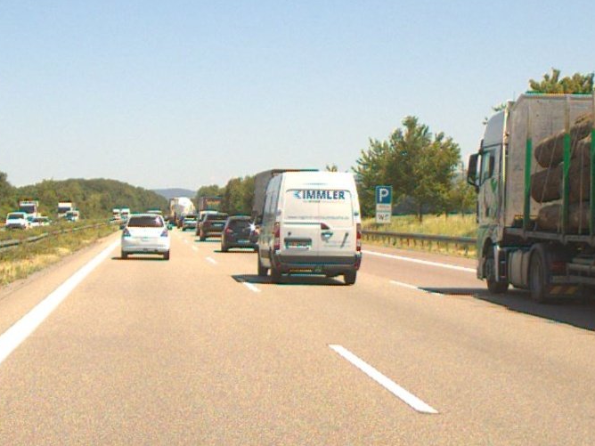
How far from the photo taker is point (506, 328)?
68.7 ft

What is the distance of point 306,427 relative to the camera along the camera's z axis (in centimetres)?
1056

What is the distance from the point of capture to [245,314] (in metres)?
22.4

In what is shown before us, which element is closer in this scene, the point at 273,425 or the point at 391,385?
the point at 273,425

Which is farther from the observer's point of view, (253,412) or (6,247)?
(6,247)

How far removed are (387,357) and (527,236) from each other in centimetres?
1386

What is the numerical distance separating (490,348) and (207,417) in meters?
7.26

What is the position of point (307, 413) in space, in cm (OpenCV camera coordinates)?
(8, 143, 1141)

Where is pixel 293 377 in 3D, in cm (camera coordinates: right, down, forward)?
(-4, 143, 1393)

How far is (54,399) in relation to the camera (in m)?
11.9

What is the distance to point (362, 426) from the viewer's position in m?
10.6

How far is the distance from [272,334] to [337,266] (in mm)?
12925

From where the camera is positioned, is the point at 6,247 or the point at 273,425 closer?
the point at 273,425

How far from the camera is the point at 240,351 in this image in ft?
53.7

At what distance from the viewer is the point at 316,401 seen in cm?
1210

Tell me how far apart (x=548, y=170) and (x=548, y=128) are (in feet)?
2.55

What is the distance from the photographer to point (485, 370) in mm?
14920

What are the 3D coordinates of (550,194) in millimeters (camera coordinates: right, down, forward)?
(4737, -507, 27558)

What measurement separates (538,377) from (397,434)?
4.41m

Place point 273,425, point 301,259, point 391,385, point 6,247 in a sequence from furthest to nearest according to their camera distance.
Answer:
point 6,247 > point 301,259 > point 391,385 > point 273,425

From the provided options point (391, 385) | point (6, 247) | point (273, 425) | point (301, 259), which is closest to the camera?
point (273, 425)

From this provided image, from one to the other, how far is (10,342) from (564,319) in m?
9.75

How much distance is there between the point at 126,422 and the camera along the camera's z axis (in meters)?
10.7
